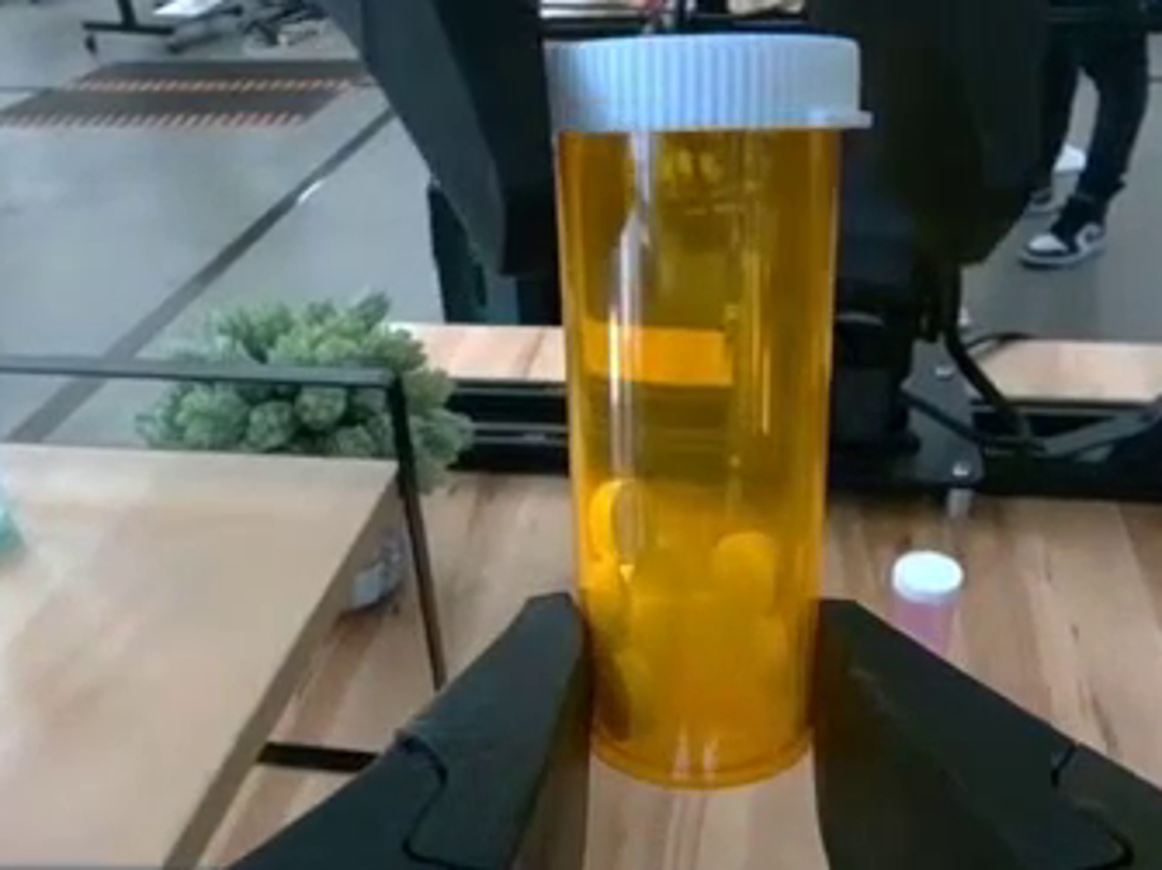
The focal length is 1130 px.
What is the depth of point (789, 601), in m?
0.10
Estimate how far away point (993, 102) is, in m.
0.10
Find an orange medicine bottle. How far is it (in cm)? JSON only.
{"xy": [698, 452], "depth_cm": 9.1}
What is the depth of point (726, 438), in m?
0.09
